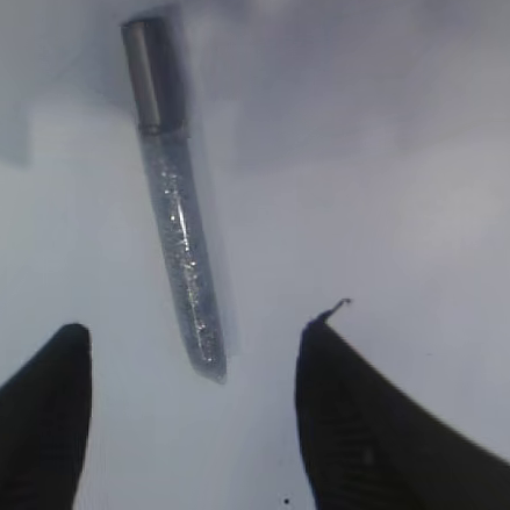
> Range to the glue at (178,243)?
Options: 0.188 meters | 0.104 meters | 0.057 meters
0.188 meters
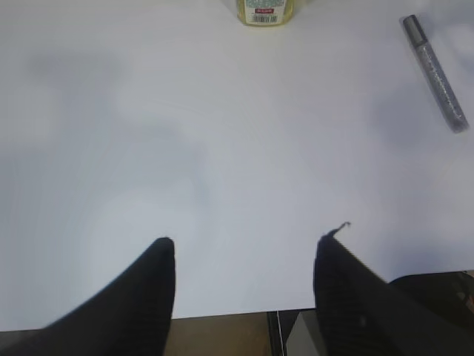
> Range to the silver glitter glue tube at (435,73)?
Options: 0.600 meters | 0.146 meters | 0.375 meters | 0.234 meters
0.375 meters
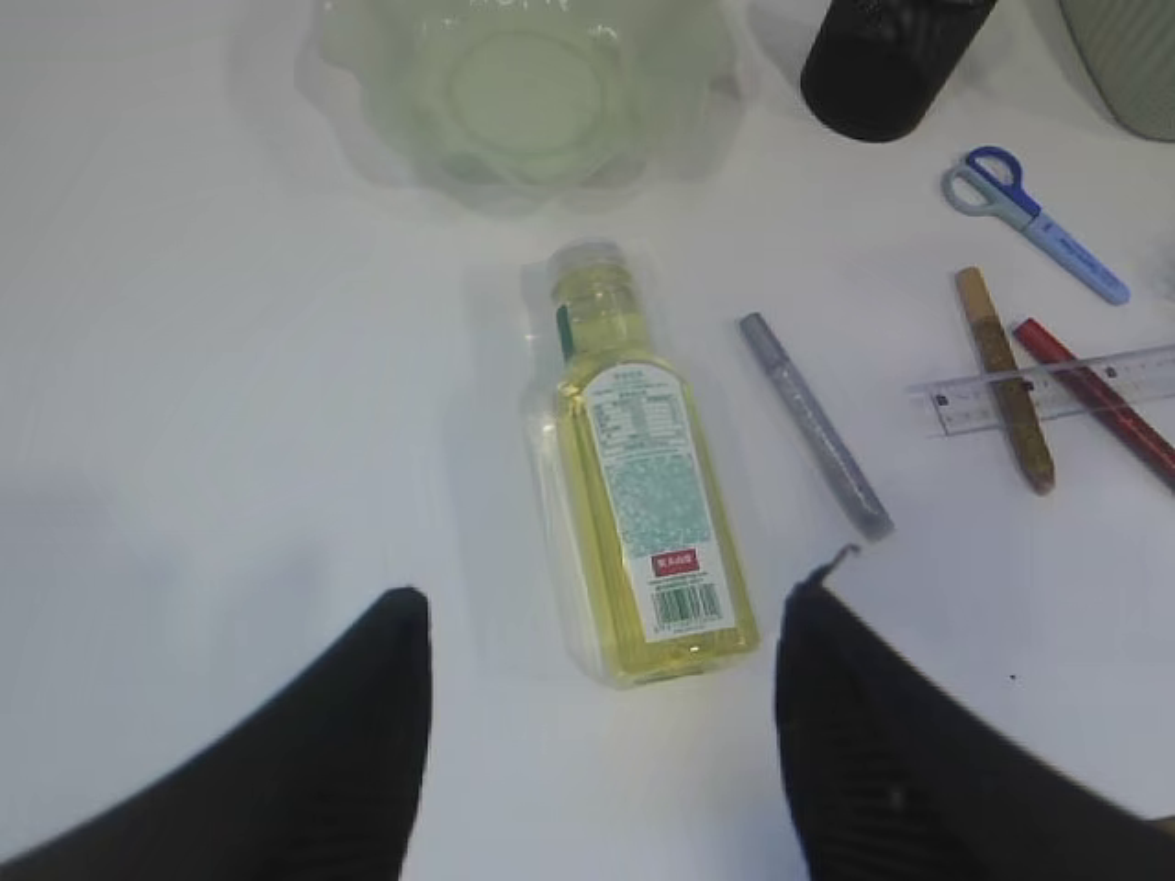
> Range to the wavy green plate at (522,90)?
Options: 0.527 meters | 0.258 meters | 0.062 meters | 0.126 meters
0.527 meters
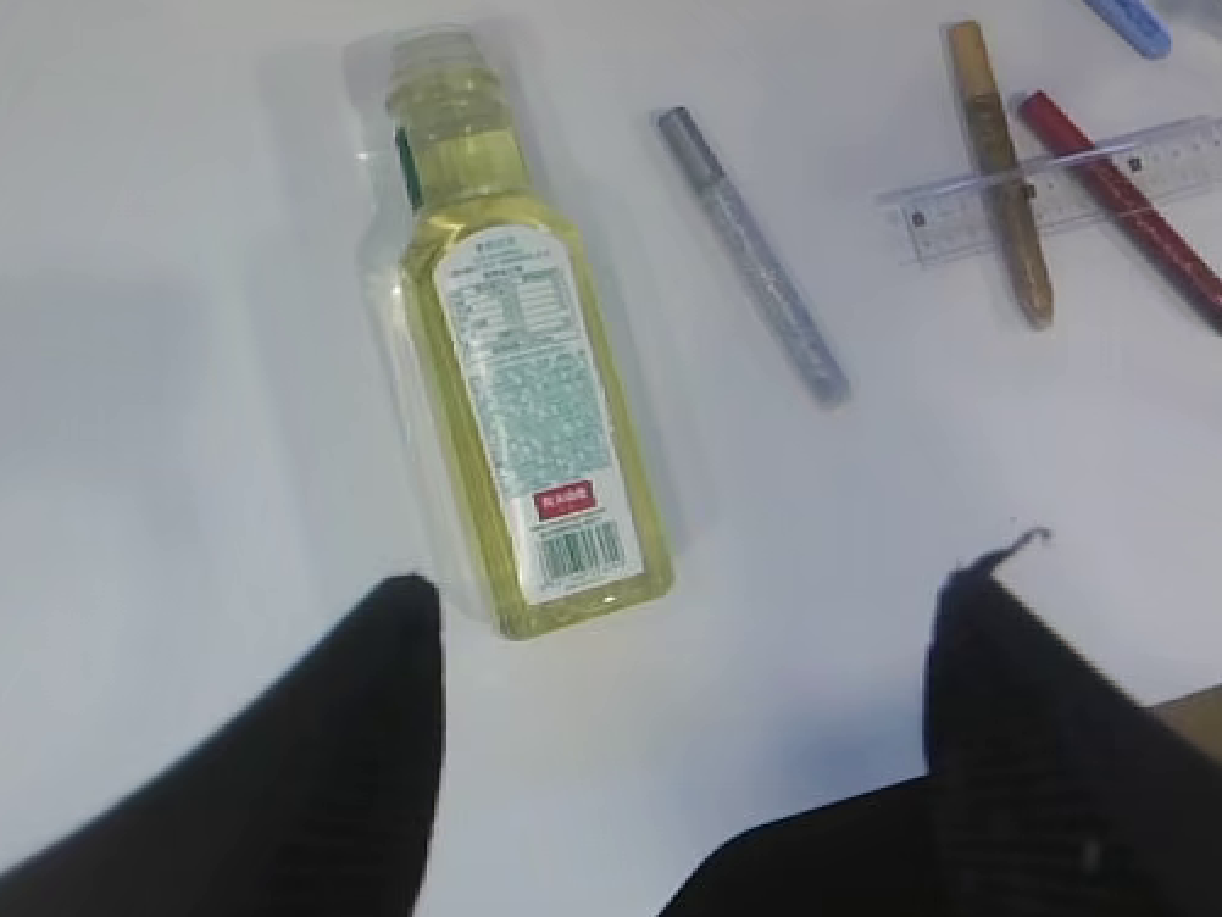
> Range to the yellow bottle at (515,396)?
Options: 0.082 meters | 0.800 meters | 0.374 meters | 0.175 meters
0.374 meters
